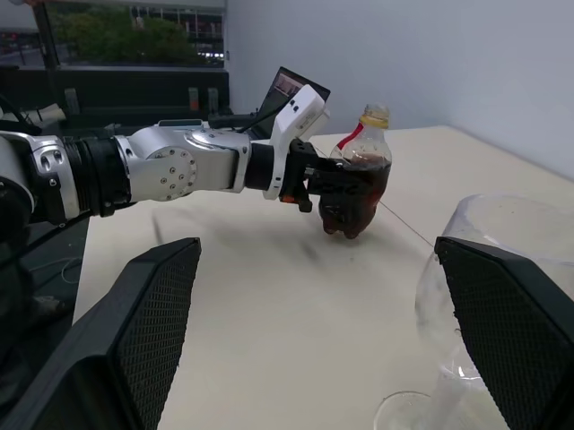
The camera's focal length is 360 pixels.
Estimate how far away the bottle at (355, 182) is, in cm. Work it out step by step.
True span ≈ 14.3 cm
Opposite edges: (344, 232), (373, 104)
Apparent span = √((373 − 344)² + (232 − 104)²) = 131 px
Distance = focal length × true span ÷ apparent span = 360 × 14.3 ÷ 131 = 39.3 cm
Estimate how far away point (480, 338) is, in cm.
8.2
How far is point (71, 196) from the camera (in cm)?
28.1
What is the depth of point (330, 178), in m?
0.36
